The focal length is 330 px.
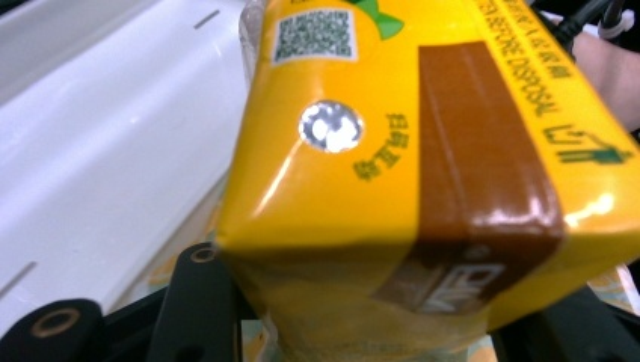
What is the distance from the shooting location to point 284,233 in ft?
0.152

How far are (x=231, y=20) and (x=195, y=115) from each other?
0.118 meters

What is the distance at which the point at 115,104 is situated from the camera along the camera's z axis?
223mm

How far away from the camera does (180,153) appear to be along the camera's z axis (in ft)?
0.761

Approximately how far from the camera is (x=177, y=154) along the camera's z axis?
0.231 metres

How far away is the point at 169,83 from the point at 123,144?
0.063 meters

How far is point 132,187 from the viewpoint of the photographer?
0.207m

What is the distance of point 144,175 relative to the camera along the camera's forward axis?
21.3cm

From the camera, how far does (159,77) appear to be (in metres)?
0.247

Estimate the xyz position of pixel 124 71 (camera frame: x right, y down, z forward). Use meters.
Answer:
(-0.142, -0.079, 0.235)

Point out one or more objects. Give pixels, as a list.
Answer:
- yellow drink carton (393,187)

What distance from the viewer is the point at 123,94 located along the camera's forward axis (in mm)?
228

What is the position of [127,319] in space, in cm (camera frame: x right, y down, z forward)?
(-4.4, 3.2, 7.5)

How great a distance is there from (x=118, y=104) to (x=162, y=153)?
4.5 centimetres
